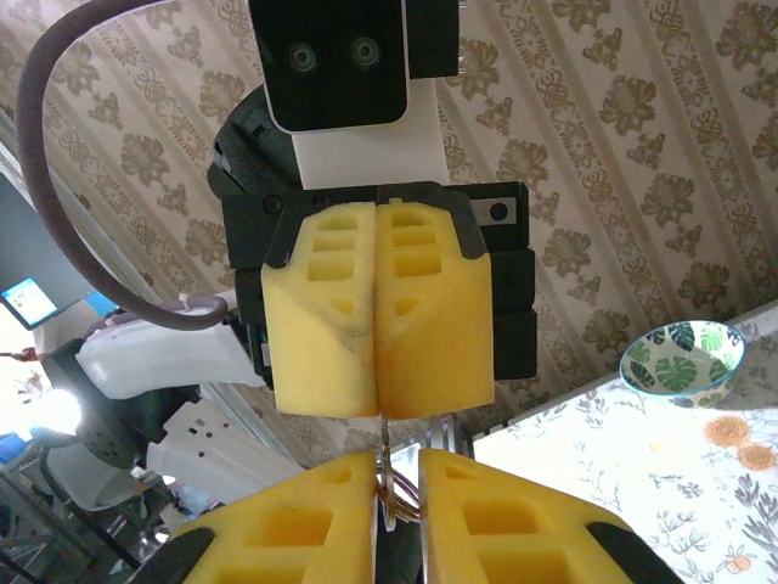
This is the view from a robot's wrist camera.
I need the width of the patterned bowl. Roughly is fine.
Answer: 0.12 m
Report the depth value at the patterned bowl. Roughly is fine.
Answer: 0.55 m
